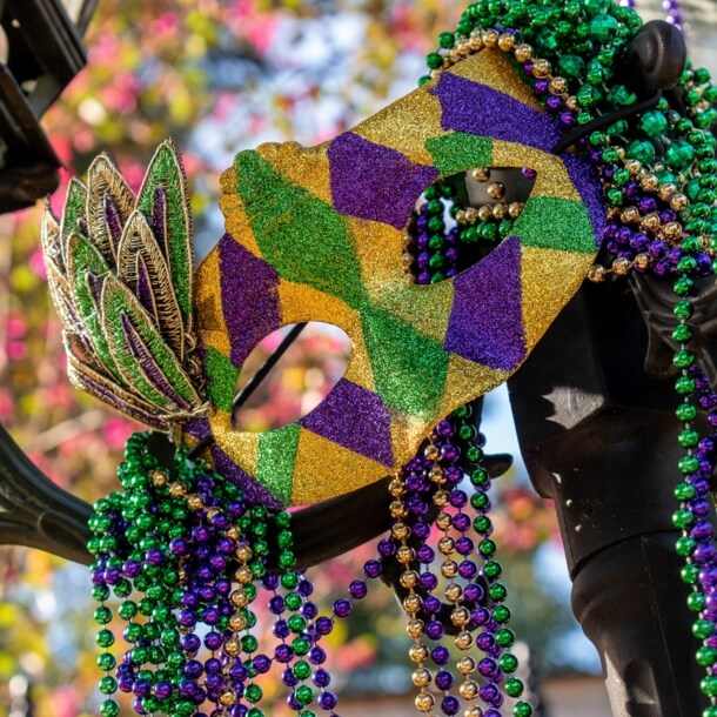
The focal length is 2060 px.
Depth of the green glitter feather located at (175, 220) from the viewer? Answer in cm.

91.5 cm.

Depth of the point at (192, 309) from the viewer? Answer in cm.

91.1 cm.

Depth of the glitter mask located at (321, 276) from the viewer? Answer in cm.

90.7 cm.

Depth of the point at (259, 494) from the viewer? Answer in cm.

90.4 cm.

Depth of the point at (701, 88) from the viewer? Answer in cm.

97.5 cm.

